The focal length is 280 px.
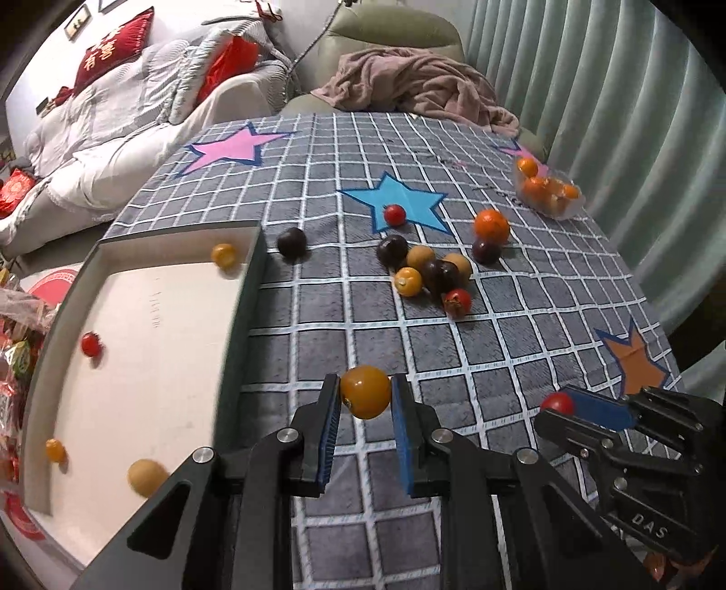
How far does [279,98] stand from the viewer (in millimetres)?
788

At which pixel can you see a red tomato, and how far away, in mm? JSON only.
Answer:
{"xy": [394, 214], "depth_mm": 260}

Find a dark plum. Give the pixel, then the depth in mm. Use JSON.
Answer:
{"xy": [291, 242], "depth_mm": 222}

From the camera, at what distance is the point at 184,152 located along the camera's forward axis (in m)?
0.372

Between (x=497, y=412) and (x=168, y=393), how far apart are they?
0.740ft

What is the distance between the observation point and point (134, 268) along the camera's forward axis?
211 mm

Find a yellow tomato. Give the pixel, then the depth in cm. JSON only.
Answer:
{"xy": [365, 391], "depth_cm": 11.0}

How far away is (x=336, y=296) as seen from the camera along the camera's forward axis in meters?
0.211

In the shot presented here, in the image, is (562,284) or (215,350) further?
(562,284)

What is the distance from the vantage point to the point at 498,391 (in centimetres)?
17.6

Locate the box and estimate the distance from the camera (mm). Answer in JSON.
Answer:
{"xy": [245, 318], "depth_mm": 175}

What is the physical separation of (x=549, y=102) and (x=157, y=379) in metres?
1.307

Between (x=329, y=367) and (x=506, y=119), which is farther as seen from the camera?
(x=506, y=119)

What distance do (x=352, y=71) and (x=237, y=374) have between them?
95.7 cm

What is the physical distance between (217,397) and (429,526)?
0.138 meters

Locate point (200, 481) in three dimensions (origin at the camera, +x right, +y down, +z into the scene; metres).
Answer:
(-0.044, 0.046, 0.055)

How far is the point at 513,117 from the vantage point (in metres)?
0.737

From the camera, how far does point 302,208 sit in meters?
0.275

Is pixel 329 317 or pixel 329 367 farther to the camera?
pixel 329 317

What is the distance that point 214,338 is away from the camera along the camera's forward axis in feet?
0.588

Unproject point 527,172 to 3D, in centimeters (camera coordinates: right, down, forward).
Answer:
(23.3, -20.0, 32.0)

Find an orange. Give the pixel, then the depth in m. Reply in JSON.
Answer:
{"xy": [491, 226], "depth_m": 0.246}
